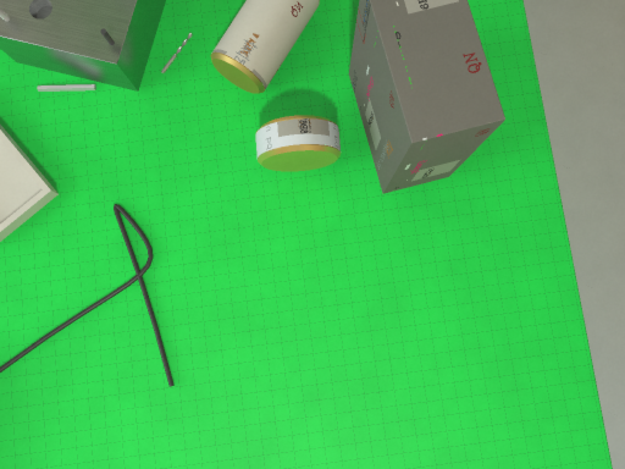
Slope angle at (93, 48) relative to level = 0 degrees
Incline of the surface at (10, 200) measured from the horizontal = 0 degrees
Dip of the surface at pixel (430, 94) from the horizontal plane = 0 degrees
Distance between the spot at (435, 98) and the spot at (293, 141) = 15 centimeters
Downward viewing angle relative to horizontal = 82 degrees
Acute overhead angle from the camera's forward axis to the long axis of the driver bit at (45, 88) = 89 degrees
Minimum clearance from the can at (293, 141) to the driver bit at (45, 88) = 20 centimeters
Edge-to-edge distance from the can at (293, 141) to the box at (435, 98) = 3 centimeters
